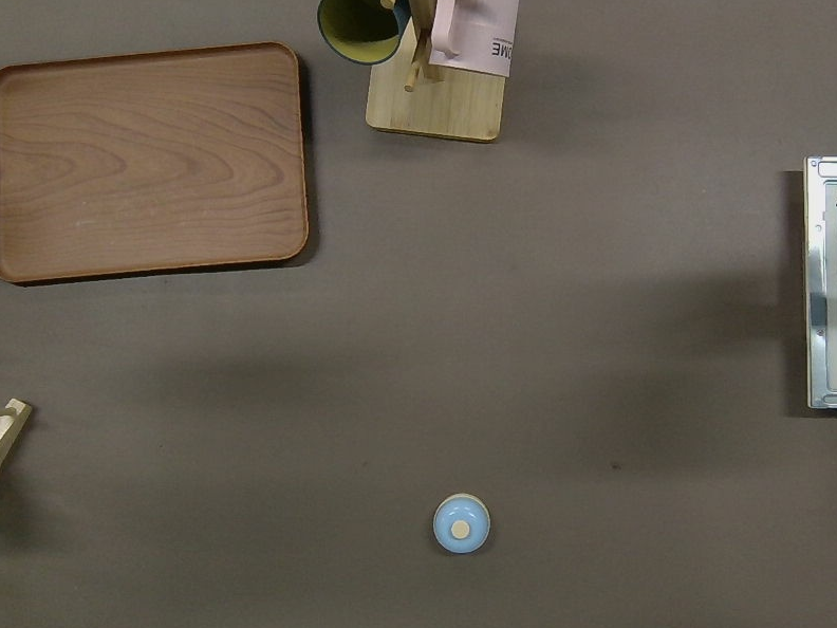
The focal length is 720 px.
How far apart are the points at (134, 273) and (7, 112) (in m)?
0.256
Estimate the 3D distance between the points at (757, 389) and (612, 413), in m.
0.172
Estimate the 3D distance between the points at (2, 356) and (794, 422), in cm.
92.4
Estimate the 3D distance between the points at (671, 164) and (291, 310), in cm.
48.5
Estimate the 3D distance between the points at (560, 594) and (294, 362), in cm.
40.6
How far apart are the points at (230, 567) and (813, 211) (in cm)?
77.5
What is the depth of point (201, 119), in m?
0.865
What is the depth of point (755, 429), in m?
0.844
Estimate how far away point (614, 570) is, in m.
0.826
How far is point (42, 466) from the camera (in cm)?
83.4
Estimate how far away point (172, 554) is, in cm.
81.5
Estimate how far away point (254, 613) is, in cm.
81.8
